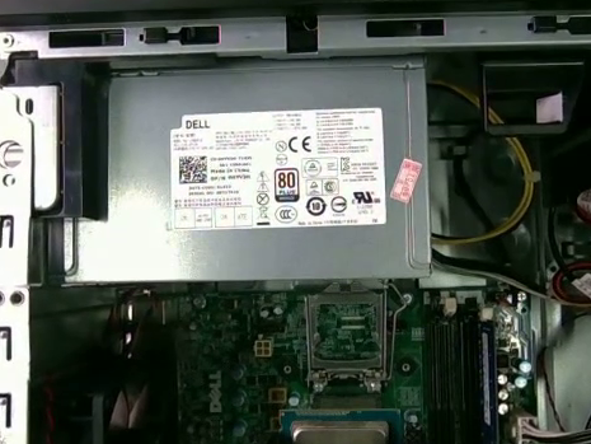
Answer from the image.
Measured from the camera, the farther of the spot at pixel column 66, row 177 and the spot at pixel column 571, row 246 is the spot at pixel column 571, row 246.
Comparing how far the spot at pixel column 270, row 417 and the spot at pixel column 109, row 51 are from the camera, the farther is the spot at pixel column 270, row 417.
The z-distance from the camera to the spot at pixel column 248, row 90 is 18.8 centimeters.
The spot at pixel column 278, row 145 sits 18.5 centimeters from the camera.
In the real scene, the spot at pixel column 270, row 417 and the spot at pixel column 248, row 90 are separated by 21.2 centimeters, point to point.
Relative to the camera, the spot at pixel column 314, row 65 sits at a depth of 18.7 centimeters.
